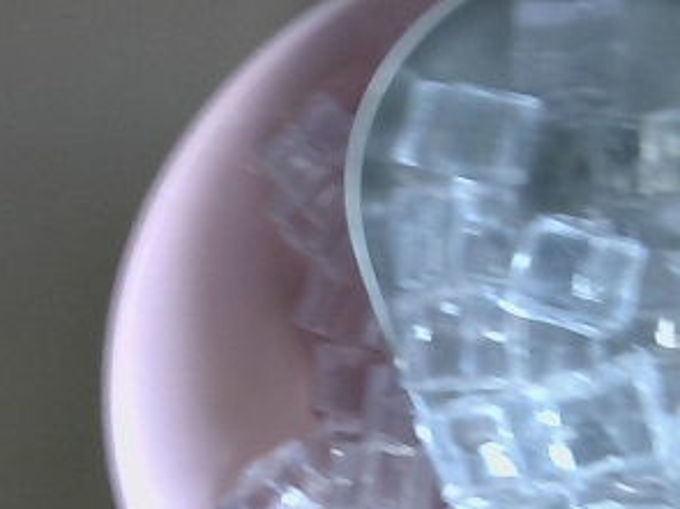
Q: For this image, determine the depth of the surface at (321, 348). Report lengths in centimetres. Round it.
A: About 31 centimeters
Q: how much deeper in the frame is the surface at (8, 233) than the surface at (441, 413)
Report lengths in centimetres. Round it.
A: About 10 centimeters
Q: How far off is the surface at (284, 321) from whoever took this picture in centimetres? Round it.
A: About 30 centimeters
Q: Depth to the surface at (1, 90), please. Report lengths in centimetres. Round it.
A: About 34 centimeters
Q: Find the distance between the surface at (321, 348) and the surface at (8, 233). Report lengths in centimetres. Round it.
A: About 11 centimeters
